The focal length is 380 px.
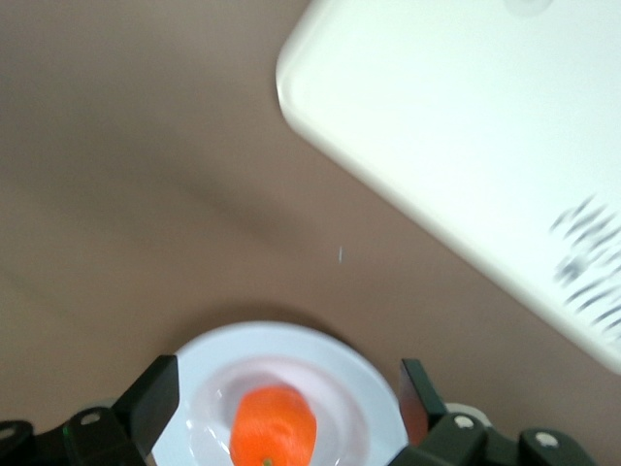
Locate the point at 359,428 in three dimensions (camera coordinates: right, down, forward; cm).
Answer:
(3.9, 16.3, 32.0)

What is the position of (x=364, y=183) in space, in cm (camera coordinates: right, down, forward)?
(3.8, -4.1, 28.3)

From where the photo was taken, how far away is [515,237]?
0.920ft

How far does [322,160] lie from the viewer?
282 mm

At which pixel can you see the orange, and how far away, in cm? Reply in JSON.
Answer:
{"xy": [273, 425], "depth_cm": 28.5}

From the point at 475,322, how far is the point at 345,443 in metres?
0.154

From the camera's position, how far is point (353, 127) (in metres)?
0.272

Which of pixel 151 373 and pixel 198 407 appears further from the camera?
pixel 198 407

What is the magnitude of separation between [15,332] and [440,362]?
38.2 centimetres

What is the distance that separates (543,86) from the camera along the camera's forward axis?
255 millimetres

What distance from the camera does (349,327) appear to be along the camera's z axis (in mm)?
312

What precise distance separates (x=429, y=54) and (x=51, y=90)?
28.4cm

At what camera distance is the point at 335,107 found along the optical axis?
270 mm

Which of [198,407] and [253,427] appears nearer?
[253,427]

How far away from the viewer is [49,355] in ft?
1.136

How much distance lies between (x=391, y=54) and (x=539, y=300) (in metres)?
0.216

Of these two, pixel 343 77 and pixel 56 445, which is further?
pixel 343 77

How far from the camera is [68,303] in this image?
33.1 cm
